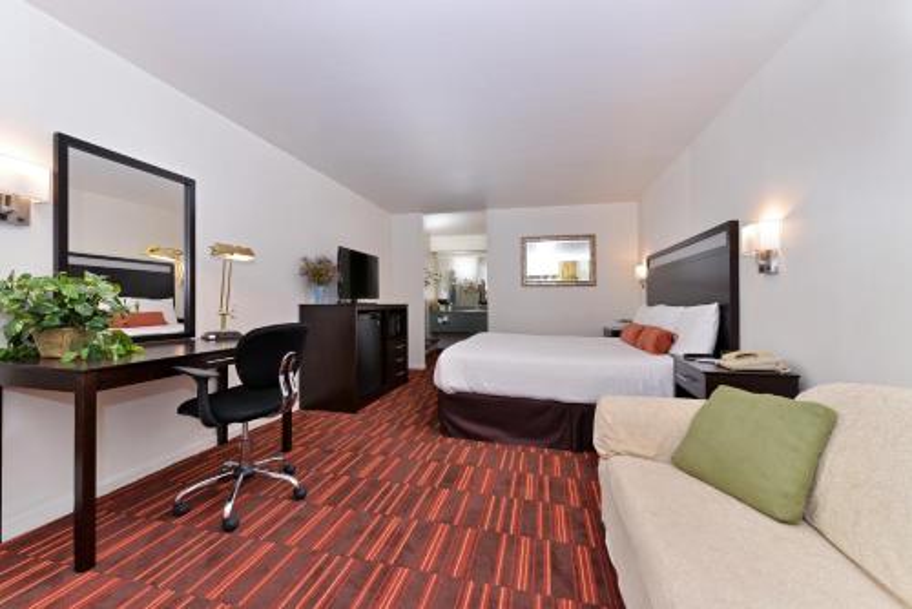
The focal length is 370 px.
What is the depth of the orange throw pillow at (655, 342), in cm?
302.5
